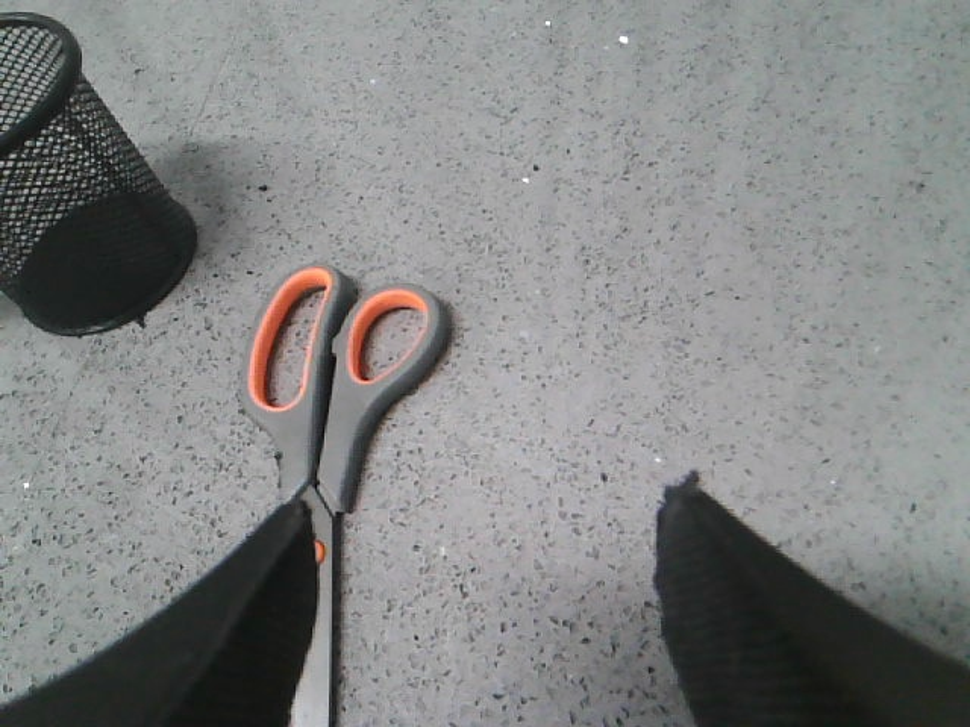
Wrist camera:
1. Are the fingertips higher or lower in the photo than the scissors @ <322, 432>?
Lower
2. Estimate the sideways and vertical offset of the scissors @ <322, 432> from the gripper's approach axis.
0.059 m left; 0.051 m down
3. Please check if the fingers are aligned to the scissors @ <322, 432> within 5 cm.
No
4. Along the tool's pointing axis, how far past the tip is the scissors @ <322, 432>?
About 0.142 m
